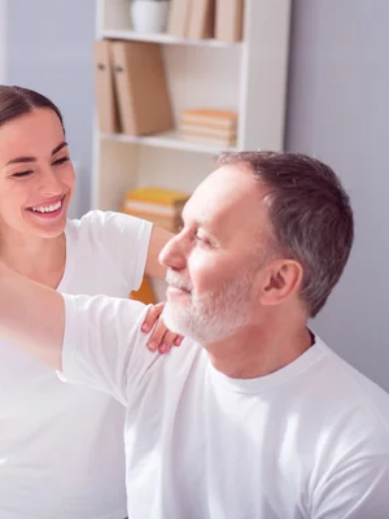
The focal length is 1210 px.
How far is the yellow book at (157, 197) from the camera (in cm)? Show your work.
Opposite edges: (127, 192), (188, 198)
Actual span ≈ 21.3 cm
Span in pixels = √((188 - 127)² + (198 - 192)²) = 61 px
Distance from the camera = focal length · actual span / span in pixels = 1210 · 21.3 / 61 = 422.5 cm
